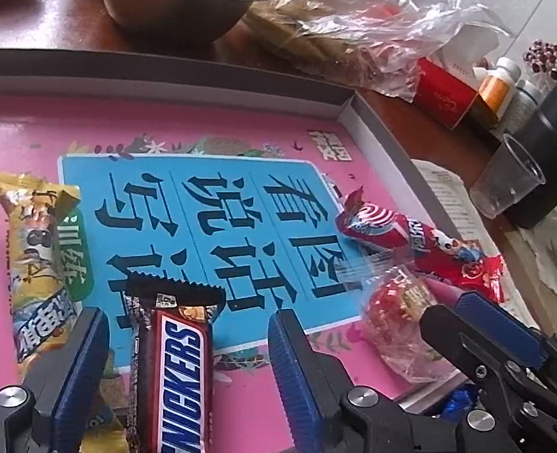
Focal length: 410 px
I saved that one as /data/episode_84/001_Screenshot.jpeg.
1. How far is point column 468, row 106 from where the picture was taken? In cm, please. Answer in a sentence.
That's 47.5 cm.
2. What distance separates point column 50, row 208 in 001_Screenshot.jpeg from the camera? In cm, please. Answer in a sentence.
I'd say 13.4 cm.
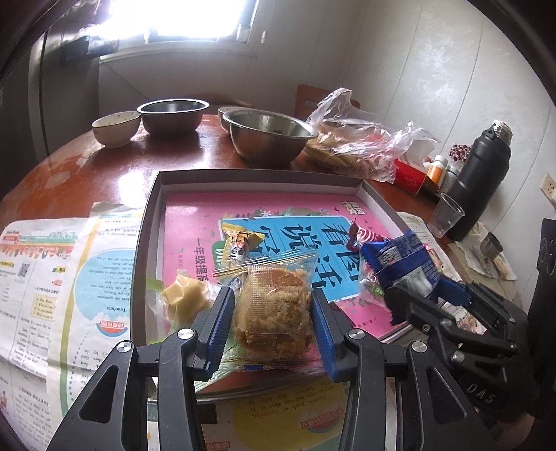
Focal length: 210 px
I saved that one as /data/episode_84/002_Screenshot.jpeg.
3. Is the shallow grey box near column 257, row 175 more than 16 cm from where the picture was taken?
yes
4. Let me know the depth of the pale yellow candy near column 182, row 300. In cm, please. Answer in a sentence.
I'd estimate 11.6 cm.
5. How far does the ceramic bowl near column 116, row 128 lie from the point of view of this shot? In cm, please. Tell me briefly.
Roughly 28.2 cm.
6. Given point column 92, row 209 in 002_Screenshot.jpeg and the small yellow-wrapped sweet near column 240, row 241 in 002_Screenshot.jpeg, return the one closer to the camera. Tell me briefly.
The small yellow-wrapped sweet near column 240, row 241 in 002_Screenshot.jpeg.
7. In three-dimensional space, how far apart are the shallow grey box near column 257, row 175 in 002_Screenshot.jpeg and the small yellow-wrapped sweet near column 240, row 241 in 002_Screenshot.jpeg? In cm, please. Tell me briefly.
~12.4 cm
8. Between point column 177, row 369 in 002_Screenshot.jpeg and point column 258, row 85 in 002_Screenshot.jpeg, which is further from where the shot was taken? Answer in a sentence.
Point column 258, row 85 in 002_Screenshot.jpeg sits farther back.
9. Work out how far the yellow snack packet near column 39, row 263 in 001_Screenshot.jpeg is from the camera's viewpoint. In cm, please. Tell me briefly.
11.8 cm from the camera.
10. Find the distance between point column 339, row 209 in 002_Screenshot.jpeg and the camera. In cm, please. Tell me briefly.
Looks like 29.0 cm.
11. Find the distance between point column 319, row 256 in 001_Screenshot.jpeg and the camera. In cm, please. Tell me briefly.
Roughly 22.6 cm.
